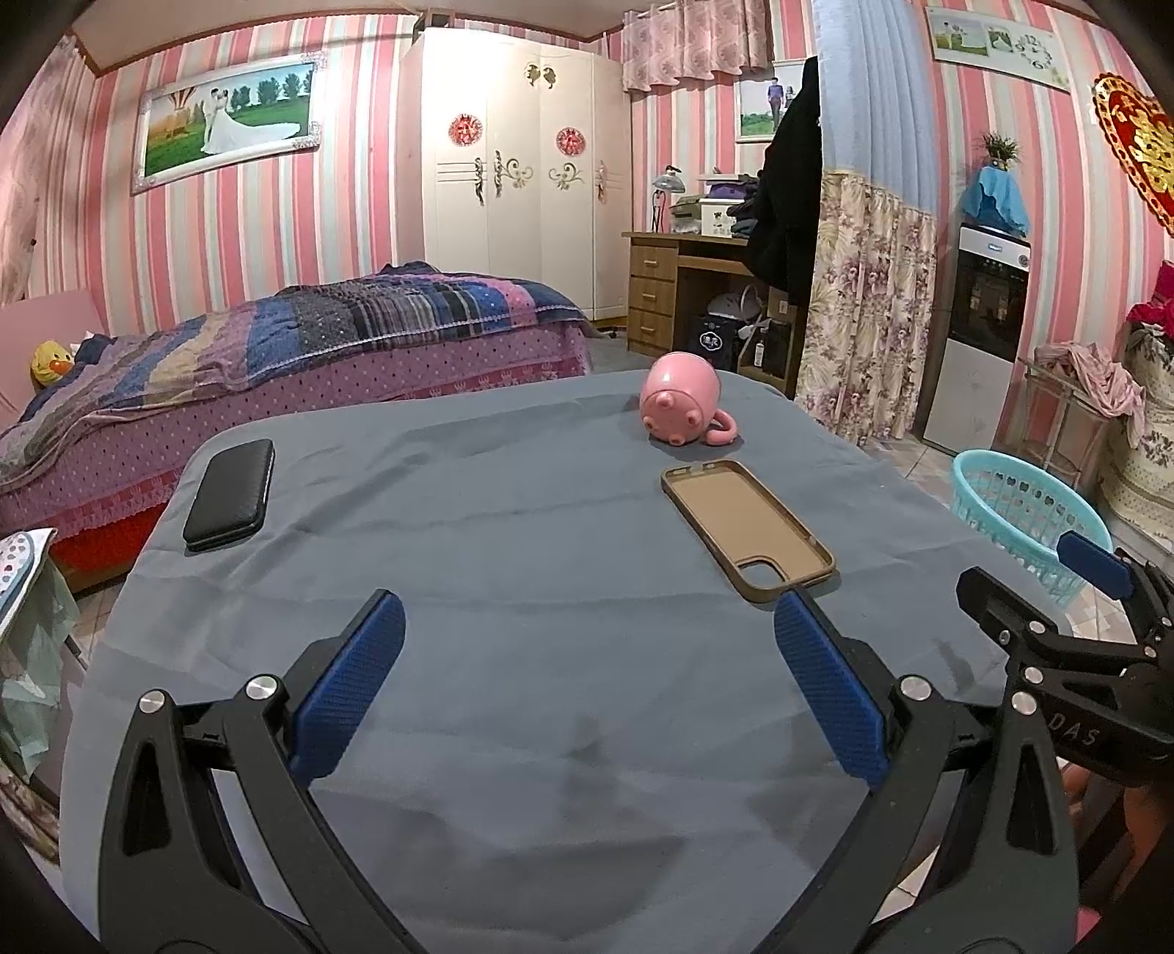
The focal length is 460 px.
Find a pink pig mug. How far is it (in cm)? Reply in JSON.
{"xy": [682, 385], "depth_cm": 40.7}
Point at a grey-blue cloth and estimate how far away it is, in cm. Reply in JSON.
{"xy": [588, 753], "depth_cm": 17.0}
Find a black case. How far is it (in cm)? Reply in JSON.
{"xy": [234, 488], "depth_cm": 31.7}
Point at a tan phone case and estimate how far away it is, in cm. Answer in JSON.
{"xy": [743, 525], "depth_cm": 31.3}
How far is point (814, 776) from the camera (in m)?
0.148
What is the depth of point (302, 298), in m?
1.594
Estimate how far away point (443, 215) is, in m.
2.227
